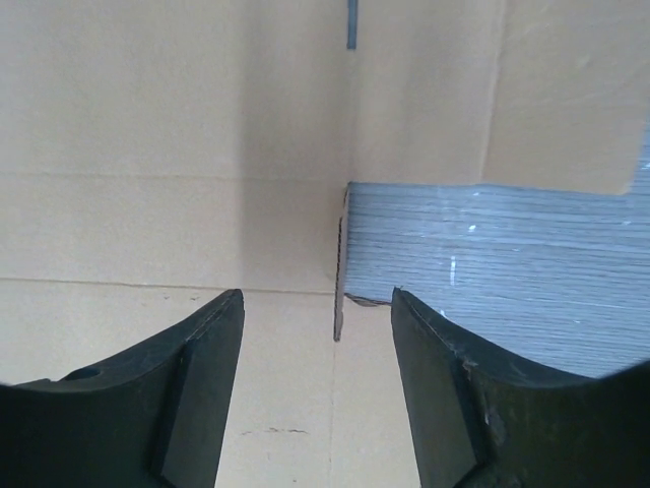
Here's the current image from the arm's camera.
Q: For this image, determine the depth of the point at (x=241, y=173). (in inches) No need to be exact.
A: 8 inches
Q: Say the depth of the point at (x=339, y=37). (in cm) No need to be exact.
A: 18 centimeters
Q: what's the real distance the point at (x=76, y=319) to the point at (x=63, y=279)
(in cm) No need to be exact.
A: 3 centimeters
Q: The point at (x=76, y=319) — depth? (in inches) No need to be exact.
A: 9 inches
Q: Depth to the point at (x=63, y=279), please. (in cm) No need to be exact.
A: 23 centimeters
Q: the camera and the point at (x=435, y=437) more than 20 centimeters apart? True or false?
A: false
